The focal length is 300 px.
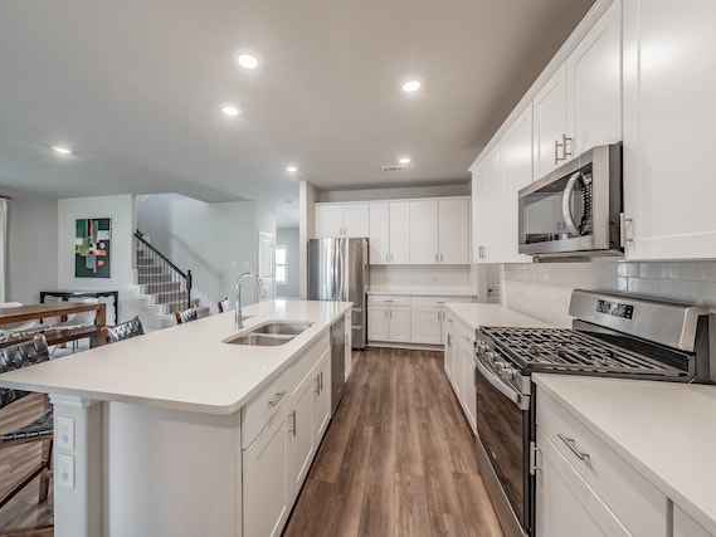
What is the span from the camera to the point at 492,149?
267 centimetres

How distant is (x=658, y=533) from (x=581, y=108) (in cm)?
155

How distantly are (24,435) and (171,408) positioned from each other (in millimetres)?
963

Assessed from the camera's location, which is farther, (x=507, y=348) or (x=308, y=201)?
(x=308, y=201)

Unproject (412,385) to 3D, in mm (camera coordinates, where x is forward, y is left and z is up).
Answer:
(3343, -590, -1291)

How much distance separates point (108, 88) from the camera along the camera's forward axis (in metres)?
2.23

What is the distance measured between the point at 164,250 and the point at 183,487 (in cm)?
749

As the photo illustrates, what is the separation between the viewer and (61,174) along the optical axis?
14.4ft

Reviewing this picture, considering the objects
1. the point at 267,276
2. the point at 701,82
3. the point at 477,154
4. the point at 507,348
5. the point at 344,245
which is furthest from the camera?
the point at 267,276

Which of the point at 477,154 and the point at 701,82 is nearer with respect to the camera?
the point at 701,82

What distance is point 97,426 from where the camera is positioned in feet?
3.71

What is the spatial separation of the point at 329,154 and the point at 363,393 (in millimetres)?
2757

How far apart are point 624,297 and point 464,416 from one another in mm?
1670

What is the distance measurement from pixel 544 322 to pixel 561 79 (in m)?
1.63

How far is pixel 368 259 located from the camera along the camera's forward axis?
4893 mm

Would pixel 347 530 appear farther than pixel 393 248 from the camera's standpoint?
No

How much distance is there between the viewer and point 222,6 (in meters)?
1.53

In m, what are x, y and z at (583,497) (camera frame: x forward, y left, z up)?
(0.94, -0.68, -0.70)

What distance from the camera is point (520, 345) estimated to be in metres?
1.56

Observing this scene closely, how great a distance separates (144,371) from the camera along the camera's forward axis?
1238 millimetres

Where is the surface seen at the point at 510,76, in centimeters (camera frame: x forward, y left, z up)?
(219, -108, 138)

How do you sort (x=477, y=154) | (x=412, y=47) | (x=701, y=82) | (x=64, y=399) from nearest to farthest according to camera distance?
(x=701, y=82)
(x=64, y=399)
(x=412, y=47)
(x=477, y=154)

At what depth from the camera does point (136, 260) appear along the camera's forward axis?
6080mm
